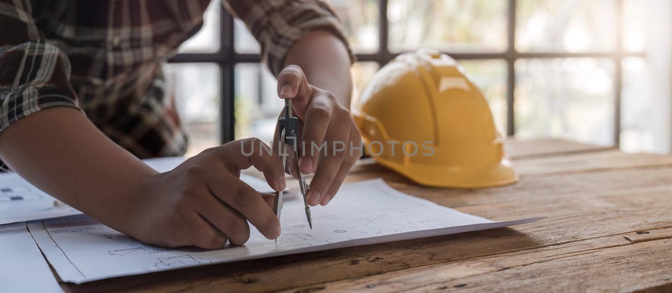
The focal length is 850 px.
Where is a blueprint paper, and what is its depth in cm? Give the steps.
Location: (331, 231)
Opposite edges: (48, 255), (536, 219)
Size in pixels = √((536 - 48)² + (255 - 219)²) = 489 px
Actual size ≈ 52.2 cm
Depth = focal length · actual size / size in pixels = 850 · 52.2 / 489 = 90.7 cm
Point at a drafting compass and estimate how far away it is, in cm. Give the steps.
Location: (285, 140)
Opposite edges: (277, 241), (286, 98)
Size in pixels = √((286 - 277)² + (241 - 98)²) = 143 px
Actual size ≈ 14.4 cm
Depth = focal length · actual size / size in pixels = 850 · 14.4 / 143 = 85.6 cm
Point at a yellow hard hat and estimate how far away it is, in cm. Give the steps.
Location: (432, 123)
Opposite edges: (371, 79), (511, 183)
Size in pixels = √((511 - 371)² + (183 - 79)²) = 174 px
Actual size ≈ 26.8 cm
Depth = focal length · actual size / size in pixels = 850 · 26.8 / 174 = 130.9 cm
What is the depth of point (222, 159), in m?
0.853
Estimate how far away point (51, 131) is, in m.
0.898
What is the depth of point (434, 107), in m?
1.298
